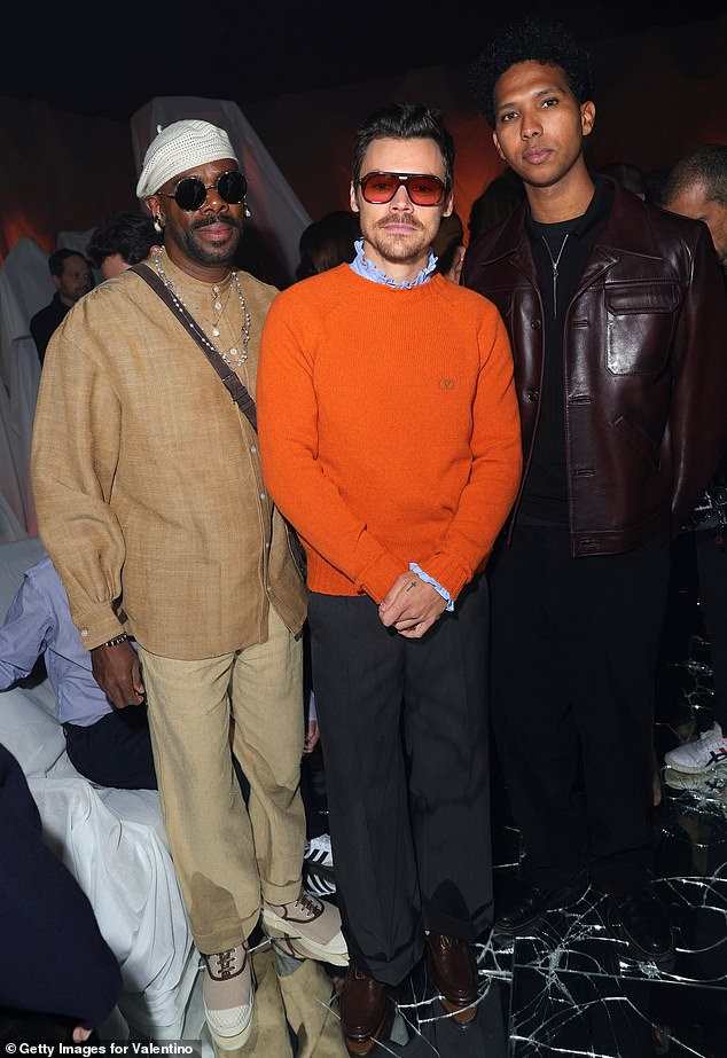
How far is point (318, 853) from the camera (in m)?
2.74
